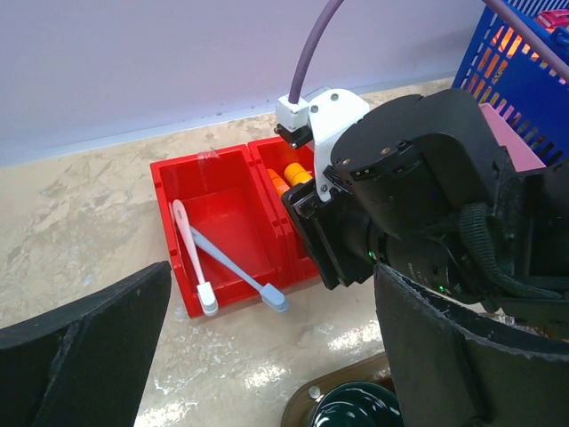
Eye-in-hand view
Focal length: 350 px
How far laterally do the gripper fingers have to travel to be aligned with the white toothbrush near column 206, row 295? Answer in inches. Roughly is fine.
From here, 3 in left.
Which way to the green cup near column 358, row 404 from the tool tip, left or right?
Right, I think.
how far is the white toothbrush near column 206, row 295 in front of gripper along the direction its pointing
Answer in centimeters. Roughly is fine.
9 cm more.
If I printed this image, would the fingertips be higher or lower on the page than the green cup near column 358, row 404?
The fingertips are higher in the image.
